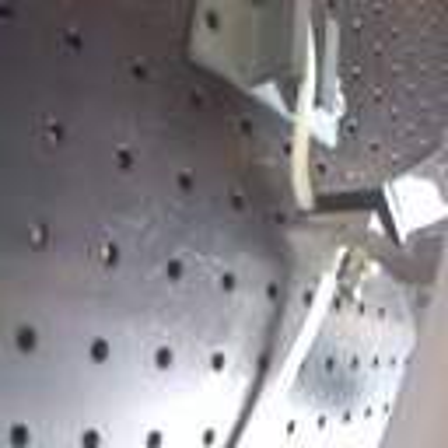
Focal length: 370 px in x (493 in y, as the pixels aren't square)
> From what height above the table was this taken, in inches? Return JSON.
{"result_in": 4.5}
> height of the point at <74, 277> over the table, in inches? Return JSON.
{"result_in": 0.0}
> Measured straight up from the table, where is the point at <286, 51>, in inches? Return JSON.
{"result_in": 1.0}
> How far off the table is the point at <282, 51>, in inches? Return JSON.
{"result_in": 0.9}
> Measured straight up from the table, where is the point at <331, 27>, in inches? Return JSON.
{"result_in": 1.1}
